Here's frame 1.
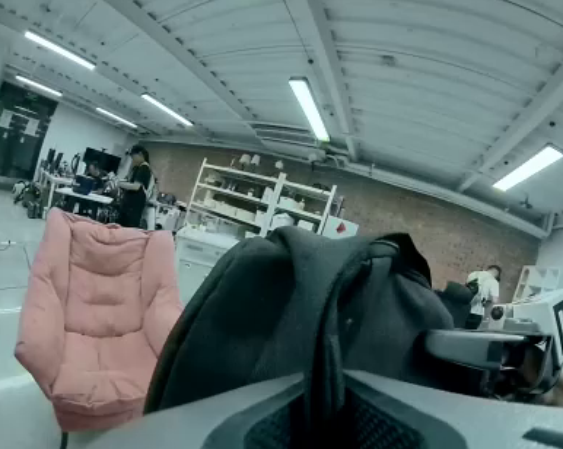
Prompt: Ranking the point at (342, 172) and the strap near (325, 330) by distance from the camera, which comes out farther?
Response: the point at (342, 172)

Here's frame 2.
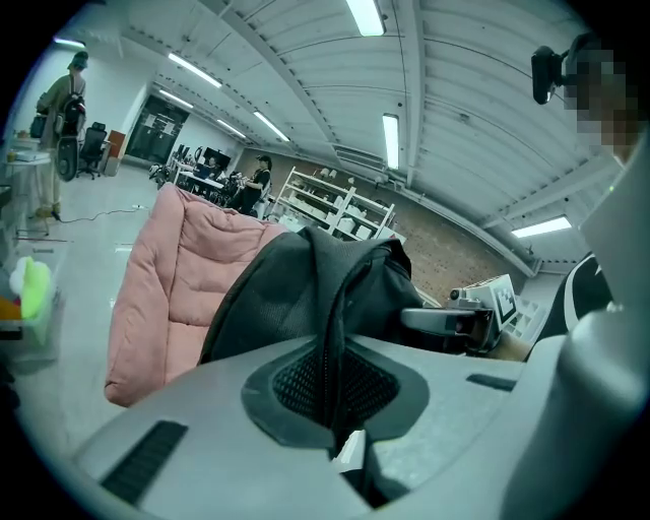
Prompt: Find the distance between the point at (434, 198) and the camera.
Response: 311cm

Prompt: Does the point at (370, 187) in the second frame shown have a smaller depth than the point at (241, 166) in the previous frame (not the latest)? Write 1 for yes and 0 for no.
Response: 1

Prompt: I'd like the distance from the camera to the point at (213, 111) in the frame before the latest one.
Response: 466cm

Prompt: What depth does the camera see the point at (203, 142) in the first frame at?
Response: 583cm

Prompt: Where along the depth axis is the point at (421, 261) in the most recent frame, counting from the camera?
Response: 336cm

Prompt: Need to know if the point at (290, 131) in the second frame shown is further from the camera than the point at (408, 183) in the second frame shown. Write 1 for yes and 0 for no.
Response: 1

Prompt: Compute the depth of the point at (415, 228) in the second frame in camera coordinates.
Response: 341cm

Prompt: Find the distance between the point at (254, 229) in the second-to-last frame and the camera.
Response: 419cm

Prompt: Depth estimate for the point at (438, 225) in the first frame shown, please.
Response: 342cm

